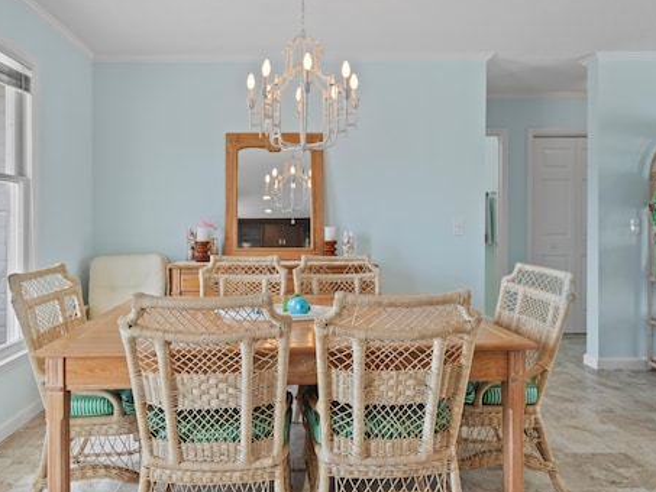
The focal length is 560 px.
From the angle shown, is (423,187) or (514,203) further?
(514,203)

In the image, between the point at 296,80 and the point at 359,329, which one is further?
the point at 296,80

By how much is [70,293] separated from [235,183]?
2.12 m

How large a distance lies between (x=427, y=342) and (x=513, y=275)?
3.47ft

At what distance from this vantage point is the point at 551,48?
425 cm

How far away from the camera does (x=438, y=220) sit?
14.6 ft

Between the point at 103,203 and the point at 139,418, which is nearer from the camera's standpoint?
the point at 139,418

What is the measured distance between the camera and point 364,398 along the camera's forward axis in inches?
67.5

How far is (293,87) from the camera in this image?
4.28 m

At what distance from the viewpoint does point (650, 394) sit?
3957 millimetres

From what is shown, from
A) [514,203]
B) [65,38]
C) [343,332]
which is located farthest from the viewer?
[514,203]

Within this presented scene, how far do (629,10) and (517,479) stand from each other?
2.97 meters

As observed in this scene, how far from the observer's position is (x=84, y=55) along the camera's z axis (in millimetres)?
4037

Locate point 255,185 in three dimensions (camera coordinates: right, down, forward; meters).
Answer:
(-0.57, -0.47, 4.32)

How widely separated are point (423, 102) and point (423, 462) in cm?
322

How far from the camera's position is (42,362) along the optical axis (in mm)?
2070

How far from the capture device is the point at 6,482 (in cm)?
243

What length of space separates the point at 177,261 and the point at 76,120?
1280 millimetres

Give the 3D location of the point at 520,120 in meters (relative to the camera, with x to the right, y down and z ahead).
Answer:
(1.96, -1.28, 5.78)

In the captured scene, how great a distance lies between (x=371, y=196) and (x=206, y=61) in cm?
167

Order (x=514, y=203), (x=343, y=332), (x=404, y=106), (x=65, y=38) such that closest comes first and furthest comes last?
(x=343, y=332) < (x=65, y=38) < (x=404, y=106) < (x=514, y=203)

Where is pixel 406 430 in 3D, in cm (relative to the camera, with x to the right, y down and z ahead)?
(24, 58, 179)

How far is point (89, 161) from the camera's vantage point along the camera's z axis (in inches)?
165
